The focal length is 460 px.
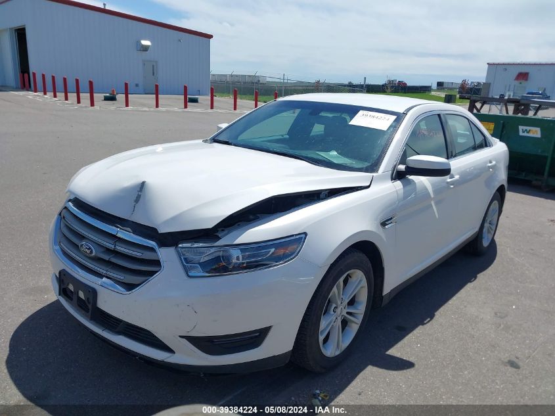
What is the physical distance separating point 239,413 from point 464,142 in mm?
3468

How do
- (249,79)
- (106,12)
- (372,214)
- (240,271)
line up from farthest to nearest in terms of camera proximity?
(249,79) → (106,12) → (372,214) → (240,271)

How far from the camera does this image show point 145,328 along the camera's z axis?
7.88 ft

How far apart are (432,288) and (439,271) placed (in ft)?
1.69

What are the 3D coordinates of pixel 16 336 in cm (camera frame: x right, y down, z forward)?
(-177, 87, 314)

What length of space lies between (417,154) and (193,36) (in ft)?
112

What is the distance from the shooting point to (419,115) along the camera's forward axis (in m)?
3.88

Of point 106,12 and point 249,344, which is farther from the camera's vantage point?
point 106,12

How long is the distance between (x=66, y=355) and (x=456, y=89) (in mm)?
69419

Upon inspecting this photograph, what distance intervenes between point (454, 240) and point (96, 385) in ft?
10.8

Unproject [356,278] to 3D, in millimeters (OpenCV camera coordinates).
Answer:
(520, 459, 3021)

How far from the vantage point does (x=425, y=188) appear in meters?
3.63

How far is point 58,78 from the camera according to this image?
28.4 meters

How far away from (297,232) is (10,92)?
2777 centimetres

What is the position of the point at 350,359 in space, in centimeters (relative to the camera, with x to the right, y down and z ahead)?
(50, 104, 316)

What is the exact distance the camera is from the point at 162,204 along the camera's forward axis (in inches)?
100

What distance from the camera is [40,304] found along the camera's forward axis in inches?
140

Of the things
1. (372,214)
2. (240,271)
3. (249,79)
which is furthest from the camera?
(249,79)

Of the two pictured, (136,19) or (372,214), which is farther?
(136,19)

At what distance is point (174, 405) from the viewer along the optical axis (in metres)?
2.60

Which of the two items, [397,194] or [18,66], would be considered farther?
[18,66]

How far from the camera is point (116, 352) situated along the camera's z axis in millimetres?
3031

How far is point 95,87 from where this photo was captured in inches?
1179
